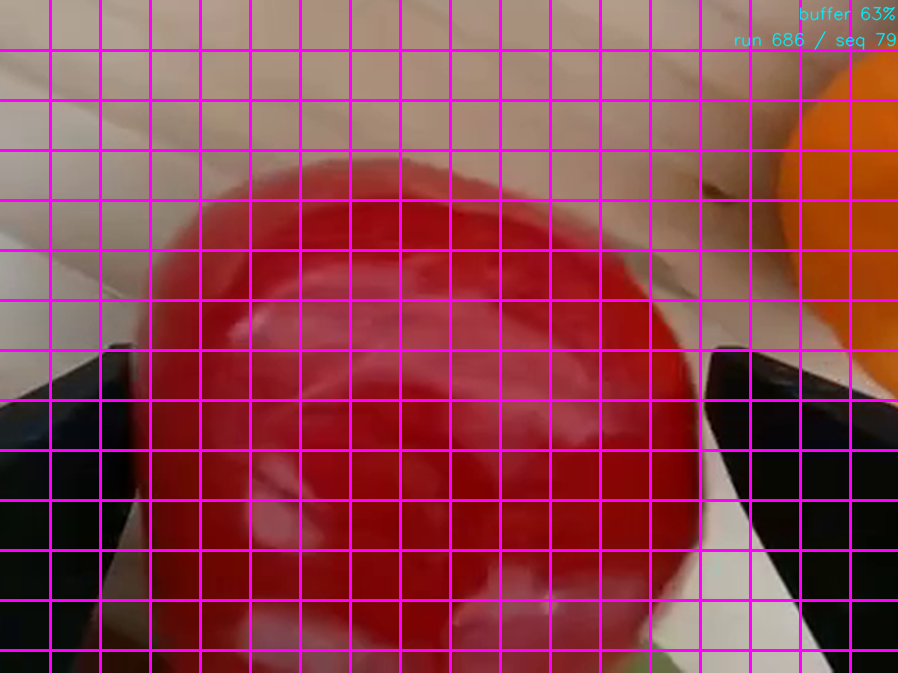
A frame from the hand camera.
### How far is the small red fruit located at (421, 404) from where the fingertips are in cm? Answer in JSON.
{"estimate_cm": 2.5}

